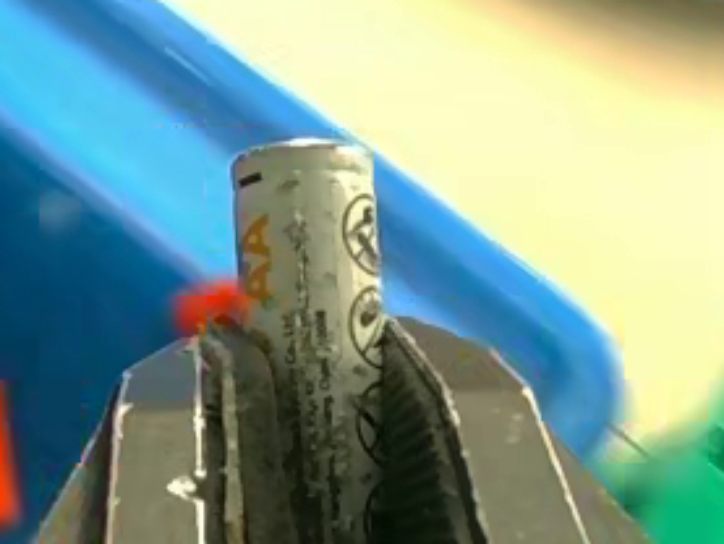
The scene depth at point <50, 30> is 19.7 cm.
Point <291, 482> is at a depth of 8.9 cm.
The z-distance from the camera to point <419, 367> is 8.6 cm.
Looking through the camera, point <521, 474> is about 7.0 cm away.
